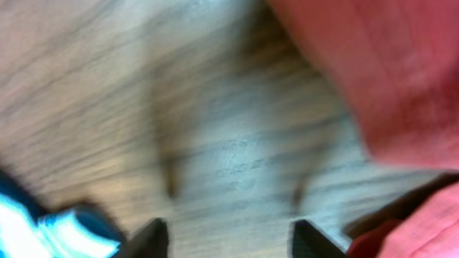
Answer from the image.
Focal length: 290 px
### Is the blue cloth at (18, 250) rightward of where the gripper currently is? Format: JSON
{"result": false}

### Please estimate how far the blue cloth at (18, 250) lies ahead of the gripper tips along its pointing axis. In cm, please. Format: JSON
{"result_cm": 1.6}

